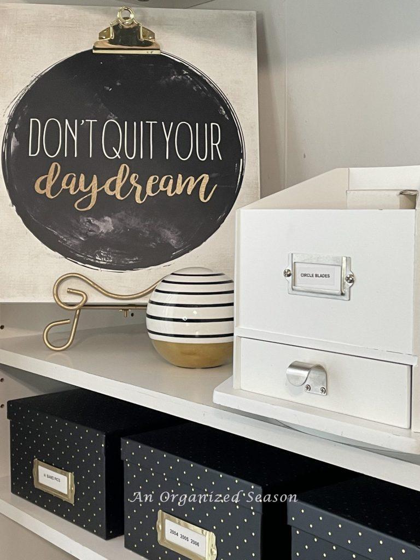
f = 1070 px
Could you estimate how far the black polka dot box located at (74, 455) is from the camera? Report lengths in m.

1.25 meters.

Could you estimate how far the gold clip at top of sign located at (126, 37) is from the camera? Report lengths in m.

1.29 meters.

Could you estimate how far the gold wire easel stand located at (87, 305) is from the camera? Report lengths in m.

1.28 meters.

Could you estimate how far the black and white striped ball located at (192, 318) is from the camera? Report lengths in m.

1.17 meters.

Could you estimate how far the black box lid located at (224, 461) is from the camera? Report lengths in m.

1.11 meters.

